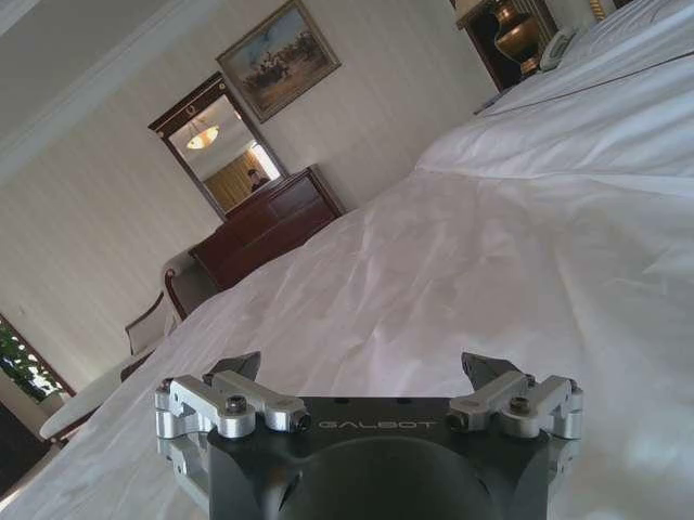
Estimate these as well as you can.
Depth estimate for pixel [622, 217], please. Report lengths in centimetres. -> Approximately 42.7 centimetres.
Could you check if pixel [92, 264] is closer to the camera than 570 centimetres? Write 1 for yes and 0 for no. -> 1
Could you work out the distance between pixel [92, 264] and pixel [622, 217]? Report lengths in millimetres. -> Approximately 4207 millimetres.
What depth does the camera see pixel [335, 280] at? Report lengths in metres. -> Approximately 0.874 metres.
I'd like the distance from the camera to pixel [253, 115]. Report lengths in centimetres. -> Approximately 343.7 centimetres.
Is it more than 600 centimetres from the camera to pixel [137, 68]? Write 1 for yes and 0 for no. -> 0
